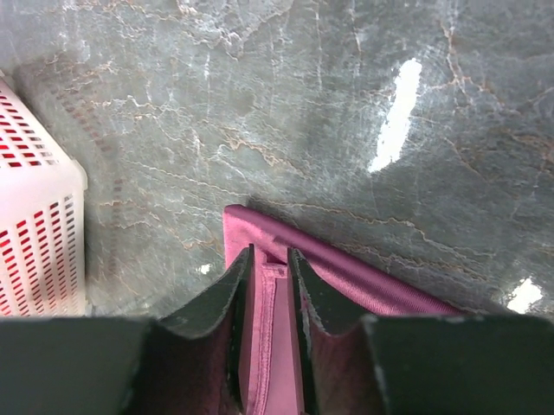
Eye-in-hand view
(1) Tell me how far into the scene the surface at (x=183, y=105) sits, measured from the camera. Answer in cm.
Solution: Around 18.2 centimeters.
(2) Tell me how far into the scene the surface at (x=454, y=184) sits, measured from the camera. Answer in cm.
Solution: Around 11.1 centimeters.
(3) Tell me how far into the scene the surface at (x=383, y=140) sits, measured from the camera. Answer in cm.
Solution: Around 12.0 centimeters.
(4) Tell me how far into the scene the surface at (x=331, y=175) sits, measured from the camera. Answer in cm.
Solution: Around 13.9 centimeters.
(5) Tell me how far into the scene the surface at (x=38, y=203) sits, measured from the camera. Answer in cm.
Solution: Around 26.1 centimeters.
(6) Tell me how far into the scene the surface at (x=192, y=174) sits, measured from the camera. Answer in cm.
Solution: Around 20.0 centimeters.
